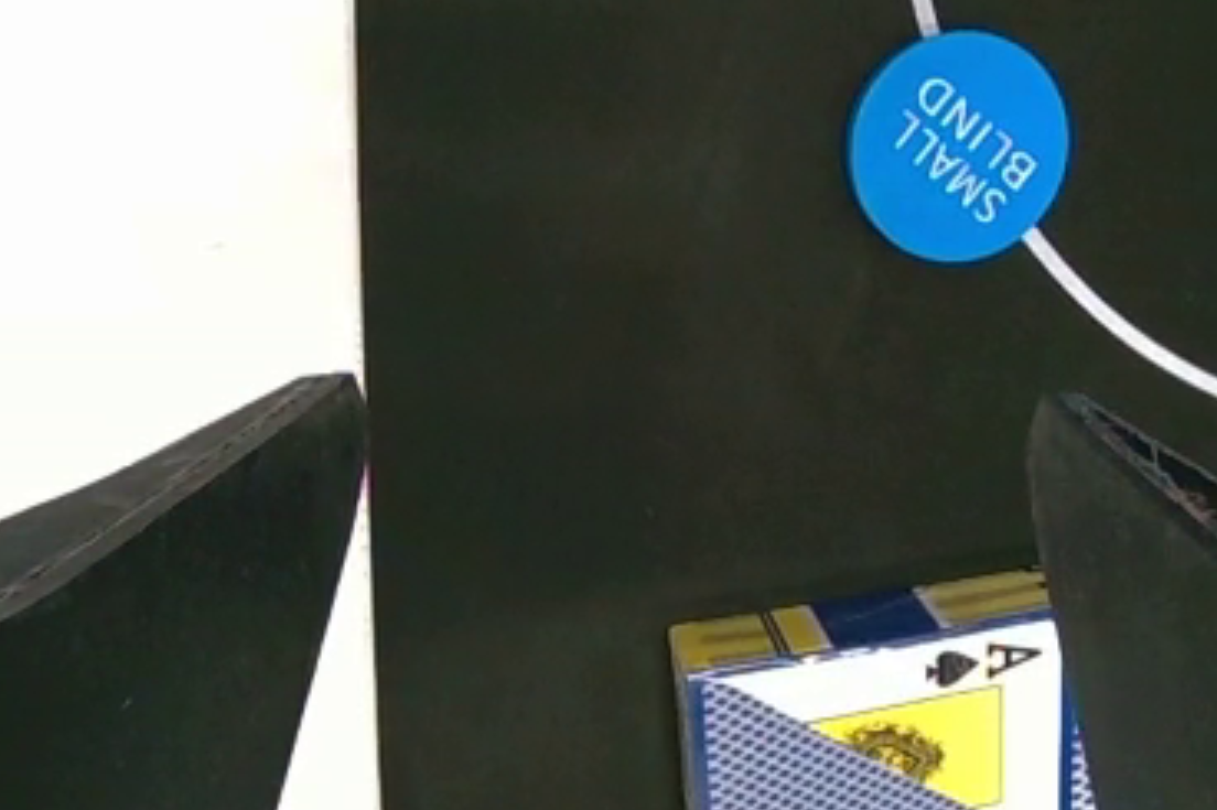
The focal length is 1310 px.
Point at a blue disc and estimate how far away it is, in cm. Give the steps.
Position in the image: (957, 123)
Opposite edges: (877, 228), (1040, 65)
Size in the image = sqrt((1040 - 877)**2 + (228 - 65)**2) = 231 px
Real size ~ 5.0 cm
Depth = focal length * real size / size in the image = 1310 * 5.0 / 231 = 28.4 cm
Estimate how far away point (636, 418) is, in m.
0.283
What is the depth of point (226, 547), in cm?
11.3
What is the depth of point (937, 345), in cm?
29.6
